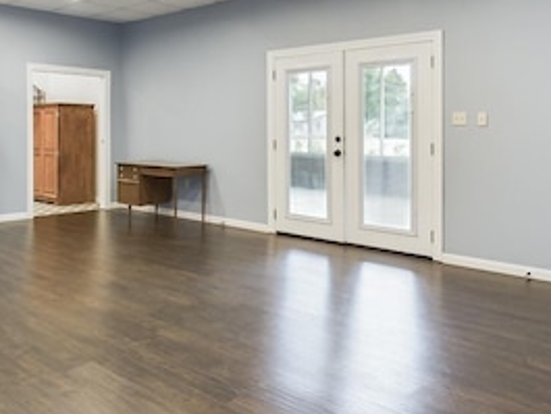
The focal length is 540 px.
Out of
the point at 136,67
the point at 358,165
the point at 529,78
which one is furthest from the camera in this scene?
the point at 136,67

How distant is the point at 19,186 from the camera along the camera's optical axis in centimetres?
697

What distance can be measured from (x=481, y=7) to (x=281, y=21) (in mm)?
2223

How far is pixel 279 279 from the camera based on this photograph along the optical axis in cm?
470

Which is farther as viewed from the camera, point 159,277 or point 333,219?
point 333,219

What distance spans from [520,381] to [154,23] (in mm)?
6514

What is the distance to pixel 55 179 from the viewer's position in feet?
26.6

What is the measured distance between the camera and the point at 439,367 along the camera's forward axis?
10.4 feet

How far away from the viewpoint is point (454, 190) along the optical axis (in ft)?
17.8

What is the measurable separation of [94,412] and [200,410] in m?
0.47

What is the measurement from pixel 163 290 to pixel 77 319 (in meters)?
0.83

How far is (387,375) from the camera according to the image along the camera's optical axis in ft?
9.96

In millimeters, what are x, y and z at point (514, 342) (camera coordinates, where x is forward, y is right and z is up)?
(3603, 1364, -761)

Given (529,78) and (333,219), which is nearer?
(529,78)

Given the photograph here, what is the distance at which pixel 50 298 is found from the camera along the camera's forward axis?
3.92 metres

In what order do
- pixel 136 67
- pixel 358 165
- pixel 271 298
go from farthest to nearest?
pixel 136 67, pixel 358 165, pixel 271 298

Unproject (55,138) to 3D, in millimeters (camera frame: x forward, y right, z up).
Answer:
(8054, -3531, 1099)

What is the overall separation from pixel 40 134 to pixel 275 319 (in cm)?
632

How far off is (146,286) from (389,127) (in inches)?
117

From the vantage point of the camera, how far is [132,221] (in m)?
7.20

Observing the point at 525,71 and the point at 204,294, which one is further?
the point at 525,71

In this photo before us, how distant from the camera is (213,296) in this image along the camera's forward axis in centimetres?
417

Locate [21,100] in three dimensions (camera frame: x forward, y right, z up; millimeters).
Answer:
(6837, -3503, 1456)
